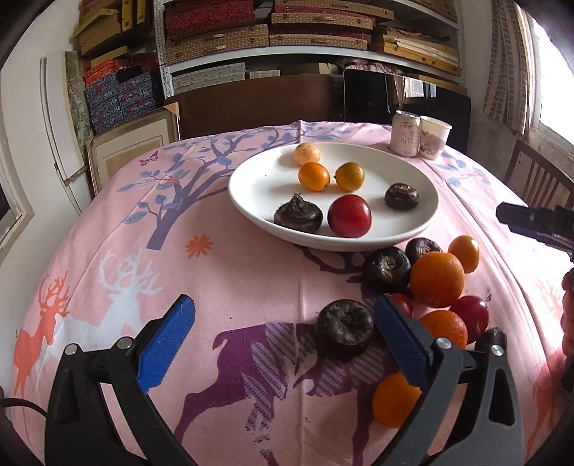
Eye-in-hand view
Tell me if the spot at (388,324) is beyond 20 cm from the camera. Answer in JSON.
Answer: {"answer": false}
